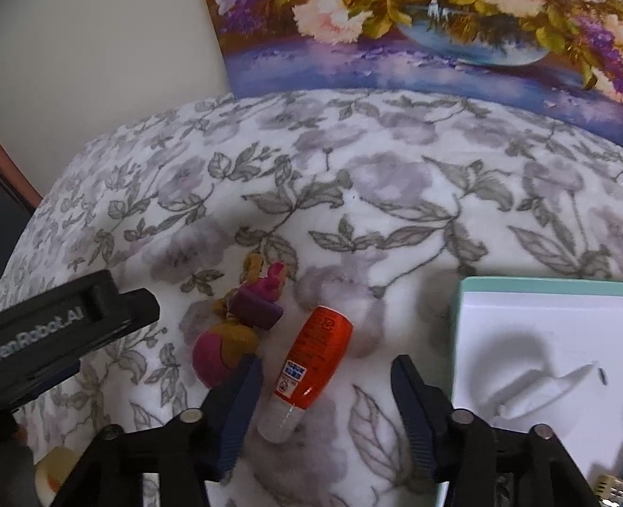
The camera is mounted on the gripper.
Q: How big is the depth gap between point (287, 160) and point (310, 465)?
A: Roughly 5.1 inches.
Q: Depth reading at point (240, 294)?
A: Estimated at 5.7 inches.
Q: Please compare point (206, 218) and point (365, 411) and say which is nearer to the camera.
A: The closer one is point (365, 411).
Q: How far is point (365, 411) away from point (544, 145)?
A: Roughly 11.3 inches in a straight line.
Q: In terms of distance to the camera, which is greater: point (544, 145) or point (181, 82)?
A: Point (181, 82), it's more distant.
